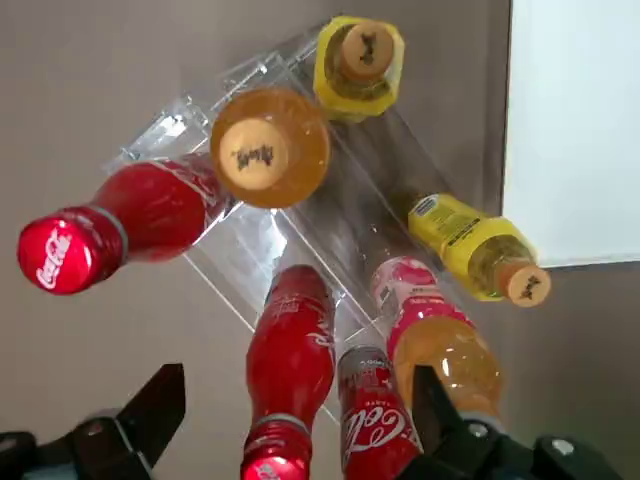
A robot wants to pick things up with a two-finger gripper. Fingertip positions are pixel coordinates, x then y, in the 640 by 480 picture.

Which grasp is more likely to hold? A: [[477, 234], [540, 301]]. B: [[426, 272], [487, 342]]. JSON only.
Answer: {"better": "A", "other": "misses"}

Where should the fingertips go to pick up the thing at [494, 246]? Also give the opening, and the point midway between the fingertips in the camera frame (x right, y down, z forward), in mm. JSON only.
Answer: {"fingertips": [[470, 306], [533, 228]], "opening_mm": 71, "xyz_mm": [130, 17, 281]}

